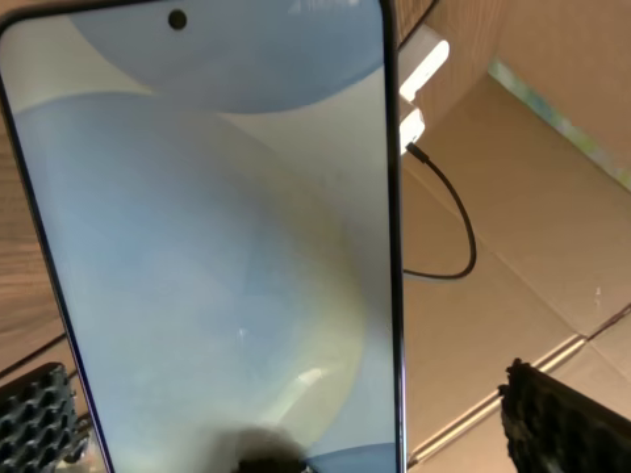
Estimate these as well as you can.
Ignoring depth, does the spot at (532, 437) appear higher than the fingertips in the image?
no
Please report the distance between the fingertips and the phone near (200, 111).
around 2.4 in
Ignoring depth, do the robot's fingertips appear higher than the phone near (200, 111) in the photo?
no
